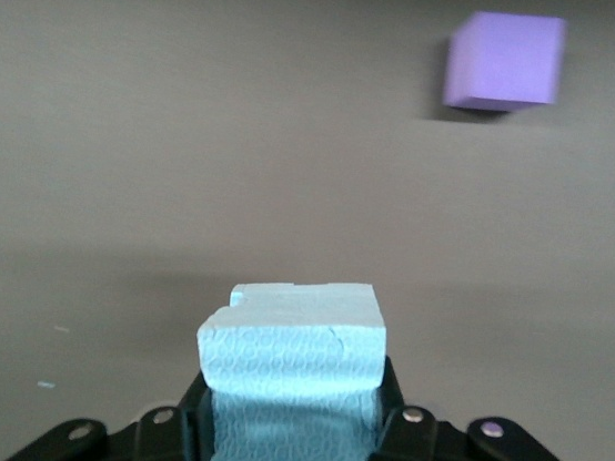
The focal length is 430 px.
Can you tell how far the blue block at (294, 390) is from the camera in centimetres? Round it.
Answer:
about 13 centimetres
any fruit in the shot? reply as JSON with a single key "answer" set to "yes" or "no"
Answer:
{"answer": "no"}
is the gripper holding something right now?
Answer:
Yes, there's an object held in the gripper.
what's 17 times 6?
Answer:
It's 102
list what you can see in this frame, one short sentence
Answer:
I can see a purple block, a light blue textured block, black gripper parts and a plain grey-brown surface.
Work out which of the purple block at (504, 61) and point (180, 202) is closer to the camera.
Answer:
the purple block at (504, 61)
